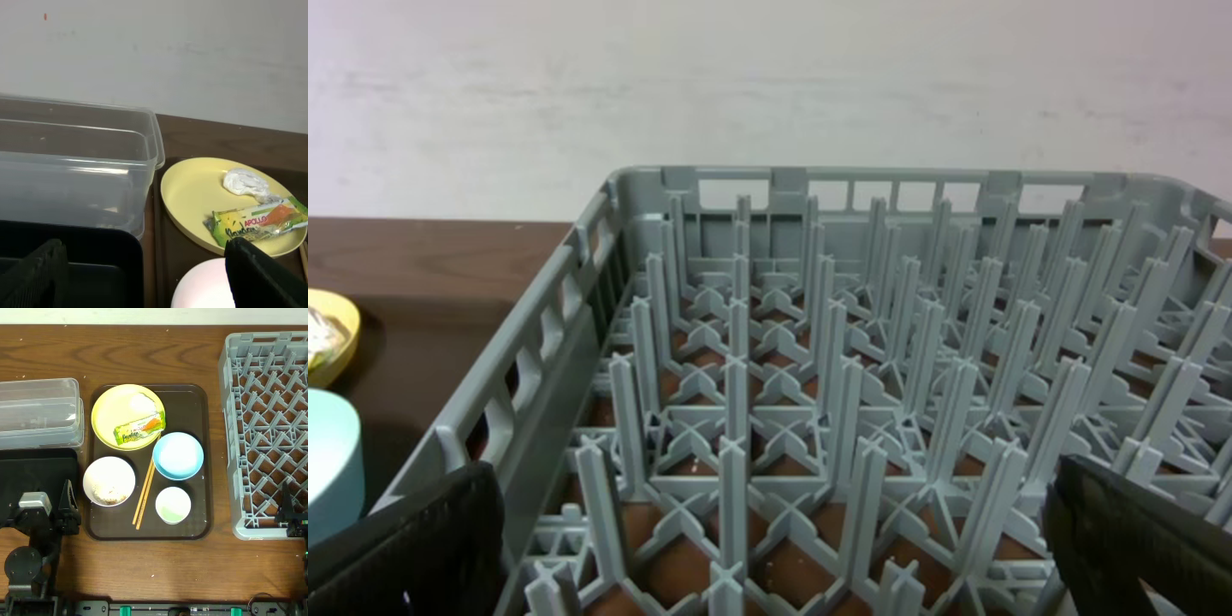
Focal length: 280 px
To get the tool pointing straight at the white bowl at <200, 286>, which way do I go and by how much in cm?

4.7cm to the right and 12.6cm down

What's the range from the camera to the white bowl at <200, 286> in cm?

22.8cm

